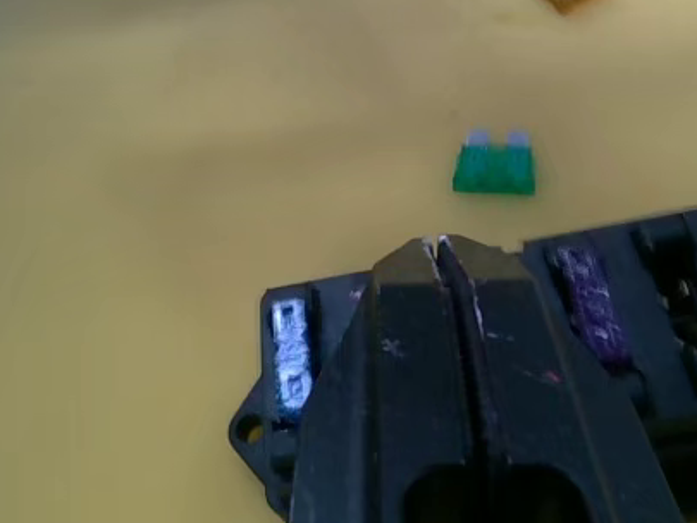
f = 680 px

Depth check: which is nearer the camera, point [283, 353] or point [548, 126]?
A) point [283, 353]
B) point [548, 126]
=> A
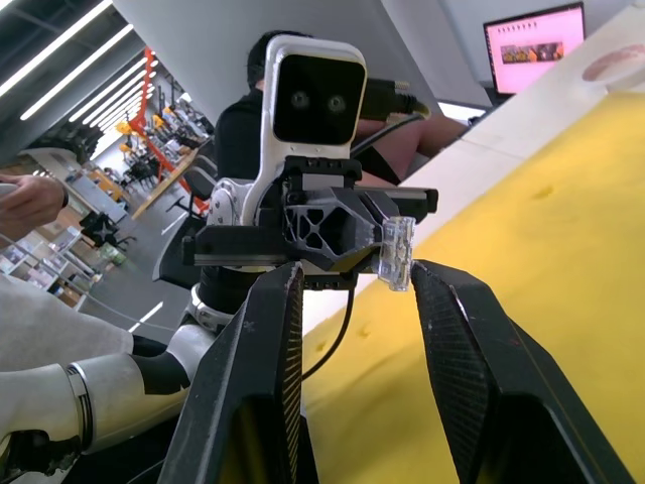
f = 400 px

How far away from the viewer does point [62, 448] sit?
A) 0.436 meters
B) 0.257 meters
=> B
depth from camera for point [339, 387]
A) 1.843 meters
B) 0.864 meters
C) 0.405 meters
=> C
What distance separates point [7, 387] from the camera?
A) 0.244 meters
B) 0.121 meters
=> A
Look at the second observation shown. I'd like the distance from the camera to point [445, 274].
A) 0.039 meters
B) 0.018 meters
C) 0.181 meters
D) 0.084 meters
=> D
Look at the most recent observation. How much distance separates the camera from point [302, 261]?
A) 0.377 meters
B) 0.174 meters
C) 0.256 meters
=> B
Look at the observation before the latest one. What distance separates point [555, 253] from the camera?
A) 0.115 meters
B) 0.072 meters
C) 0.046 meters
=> A
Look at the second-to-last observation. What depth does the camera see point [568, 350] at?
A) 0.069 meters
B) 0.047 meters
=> A
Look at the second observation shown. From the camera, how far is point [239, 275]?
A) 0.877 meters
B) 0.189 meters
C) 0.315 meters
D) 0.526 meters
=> C
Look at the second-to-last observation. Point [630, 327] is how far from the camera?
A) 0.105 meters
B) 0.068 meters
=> A
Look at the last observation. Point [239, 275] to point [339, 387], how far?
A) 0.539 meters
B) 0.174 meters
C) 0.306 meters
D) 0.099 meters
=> B
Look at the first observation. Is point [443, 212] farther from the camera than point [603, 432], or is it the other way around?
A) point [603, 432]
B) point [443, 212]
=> B
